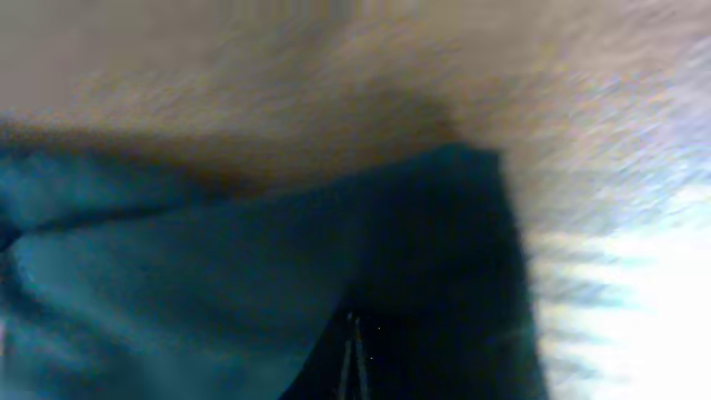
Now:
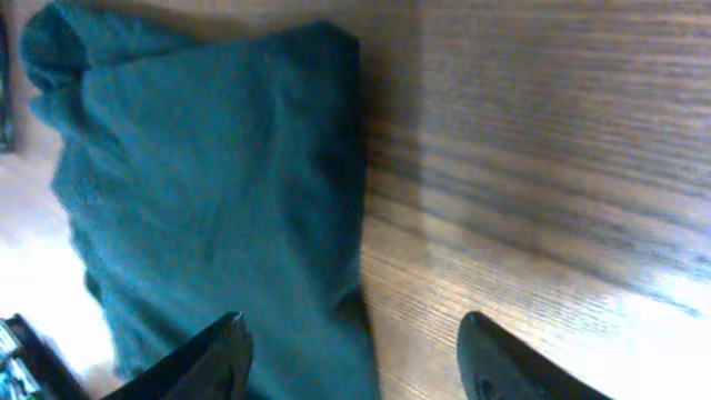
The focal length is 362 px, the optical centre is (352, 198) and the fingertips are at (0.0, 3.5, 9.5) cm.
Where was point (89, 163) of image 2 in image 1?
[46, 359]
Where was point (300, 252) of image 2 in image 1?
out of view
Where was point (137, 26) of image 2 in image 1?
[84, 168]
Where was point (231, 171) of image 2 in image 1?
[298, 363]
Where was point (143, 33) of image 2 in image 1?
[99, 179]
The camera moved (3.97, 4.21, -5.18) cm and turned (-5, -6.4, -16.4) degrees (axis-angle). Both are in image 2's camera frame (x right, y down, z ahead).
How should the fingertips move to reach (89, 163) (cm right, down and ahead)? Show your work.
Same point in image 1: (46, 359)
Lens distortion: small
Corrected for the turn = (46, 359) rotated by (5, 6.4, 16.4) degrees = (91, 235)
Parallax in y = 235 - 163 = 72 px
Pixels from centre = 235 - 198 = 37 px
Depth = (focal length * move down - pixels from centre * move ahead) / parallax = (362 * 4.21 - 37 * (-5.18)) / 72 = (1524.02 - (-191.66)) / 72 = 1715.68 / 72 = 23.8 cm
Right of the camera ≈ -17.5 cm
Down from the camera ≈ -2.3 cm
Offset = (right, down, depth) - fingertips = (-17.5, -2.3, 23.8) - (0.0, 3.5, 9.5) = (-17.5, -5.8, 14.3) cm
Between the fingers? no
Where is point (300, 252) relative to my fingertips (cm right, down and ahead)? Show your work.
Same point in image 1: out of view, so can't triangulate
Depth ≈ 14.2 cm
Right of the camera = (x - centre x) * depth / focal length = (300 - 352) * 14.2 / 362 = -2.0 cm
Down from the camera = (y - centre y) * depth / focal length = (252 - 198) * 14.2 / 362 = 2.1 cm
Offset = (right, down, depth) - fingertips = (-2.0, 2.1, 14.2) - (0.0, 3.5, 9.5) = (-2.0, -1.4, 4.7) cm
Between the fingers? no
